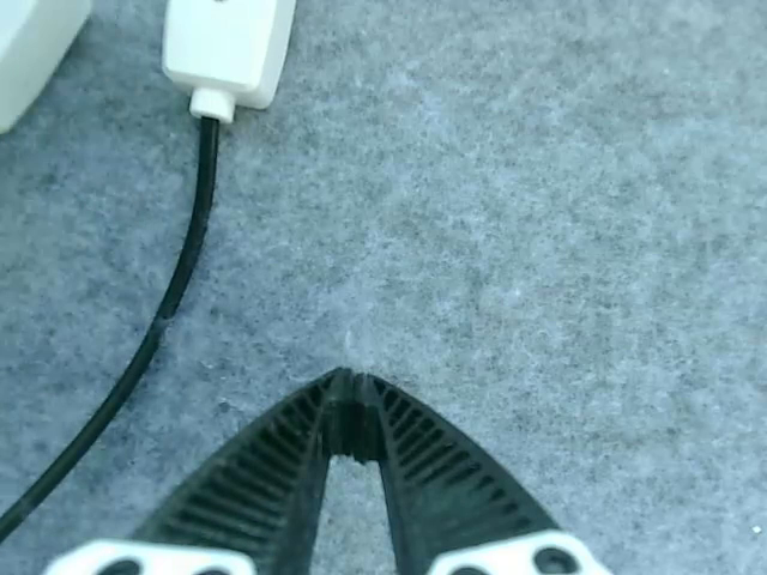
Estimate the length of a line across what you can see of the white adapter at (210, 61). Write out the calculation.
True size ≈ 3.2 cm
Edges: (163, 61), (283, 61)
Apparent size = 283 - 163 = 120 px
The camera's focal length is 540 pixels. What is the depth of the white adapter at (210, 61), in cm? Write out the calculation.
Depth = focal length · true size / apparent size = 540 · 3.2 / 120 = 14.4 cm
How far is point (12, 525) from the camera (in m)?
0.128
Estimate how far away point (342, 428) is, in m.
0.114
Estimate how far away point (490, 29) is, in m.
0.166
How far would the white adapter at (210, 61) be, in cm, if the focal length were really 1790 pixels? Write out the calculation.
Depth = focal length · true size / apparent size = 1790 · 3.2 / 120 = 47.7 cm
